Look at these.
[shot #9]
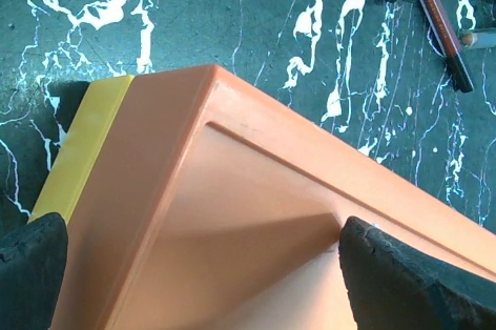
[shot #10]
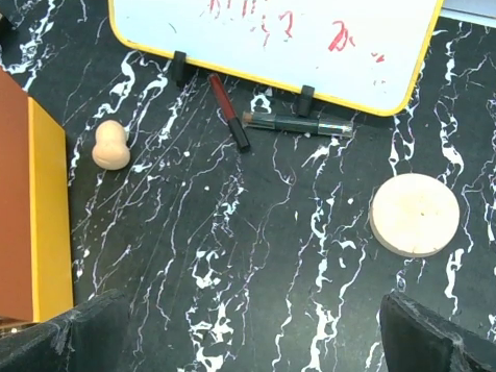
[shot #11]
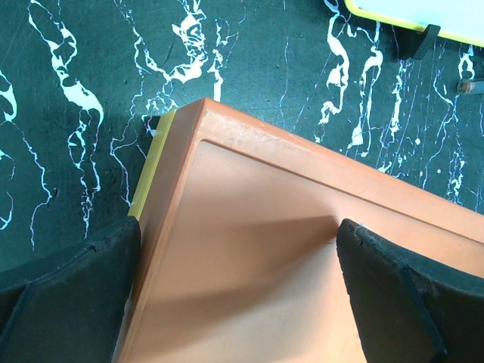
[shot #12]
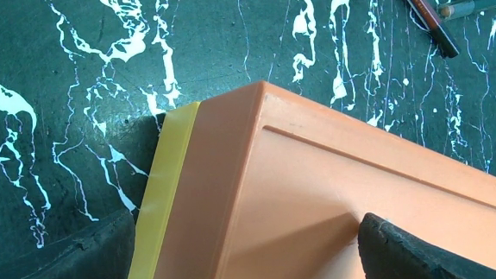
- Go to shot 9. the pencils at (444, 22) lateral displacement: 0.188 meters to the right
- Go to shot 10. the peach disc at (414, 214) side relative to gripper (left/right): right
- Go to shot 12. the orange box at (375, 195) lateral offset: 0.053 meters to the right
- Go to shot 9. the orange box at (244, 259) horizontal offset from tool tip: 0.014 meters to the right
